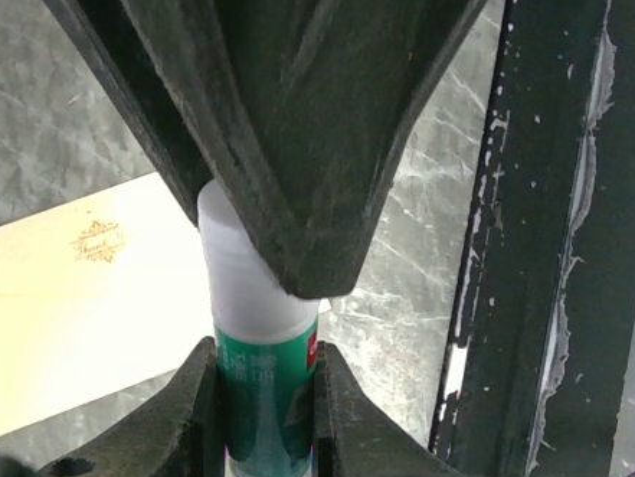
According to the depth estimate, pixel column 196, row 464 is 93 mm from the camera.
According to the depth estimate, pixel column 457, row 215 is 388 mm from the camera.
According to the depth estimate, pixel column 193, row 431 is 90 mm from the camera.
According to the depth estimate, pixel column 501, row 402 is 384 mm from the camera.
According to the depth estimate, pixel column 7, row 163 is 348 mm from the camera.
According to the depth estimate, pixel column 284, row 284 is 95 mm from the camera.
